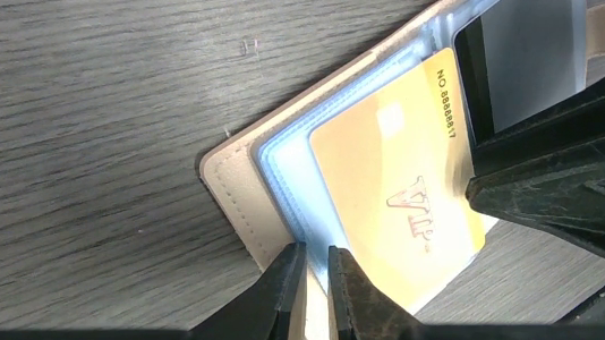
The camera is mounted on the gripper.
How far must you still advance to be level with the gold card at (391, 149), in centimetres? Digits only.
2.7
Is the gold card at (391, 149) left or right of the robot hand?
right
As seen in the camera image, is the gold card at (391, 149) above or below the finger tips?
above
